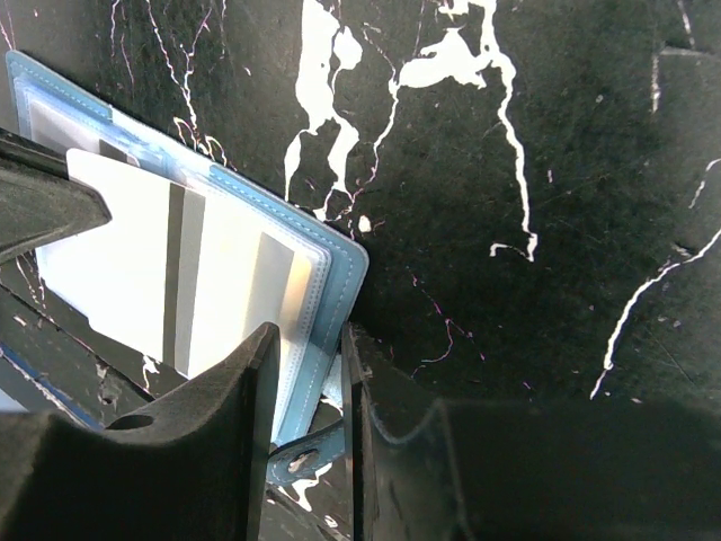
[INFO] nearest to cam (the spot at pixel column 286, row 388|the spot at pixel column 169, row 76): The spot at pixel column 169, row 76
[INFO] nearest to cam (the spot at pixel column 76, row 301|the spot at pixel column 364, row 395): The spot at pixel column 364, row 395
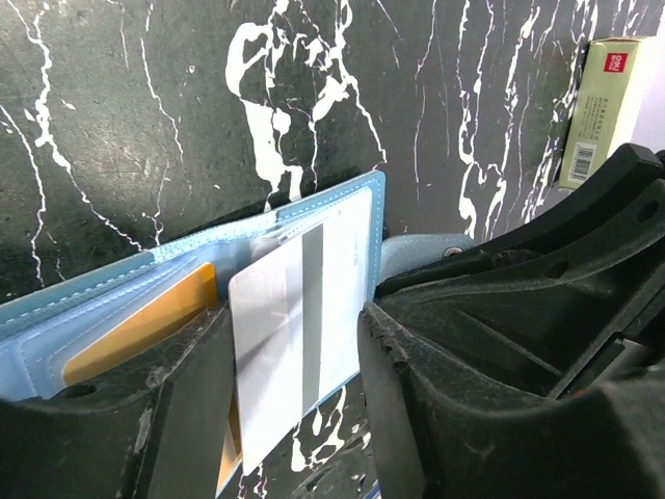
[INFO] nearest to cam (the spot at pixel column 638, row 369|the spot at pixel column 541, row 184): The spot at pixel column 638, row 369
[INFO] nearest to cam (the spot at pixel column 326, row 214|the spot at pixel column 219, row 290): The spot at pixel column 219, row 290
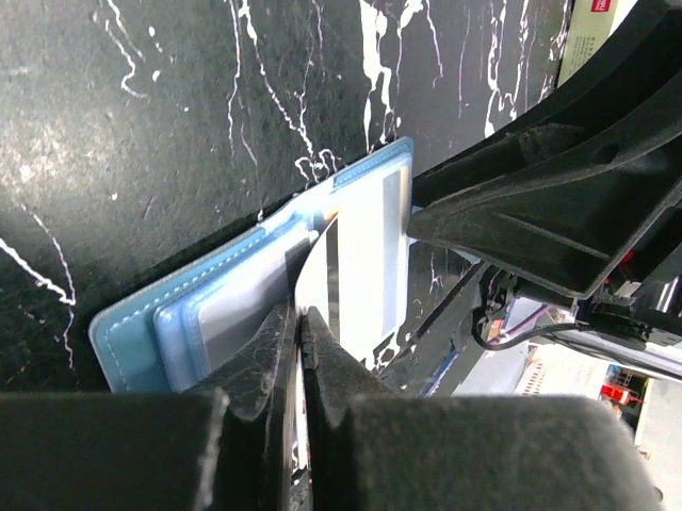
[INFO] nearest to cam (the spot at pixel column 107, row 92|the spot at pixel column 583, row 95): The spot at pixel column 107, row 92
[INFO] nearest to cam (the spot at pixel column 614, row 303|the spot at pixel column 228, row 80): The spot at pixel column 228, row 80
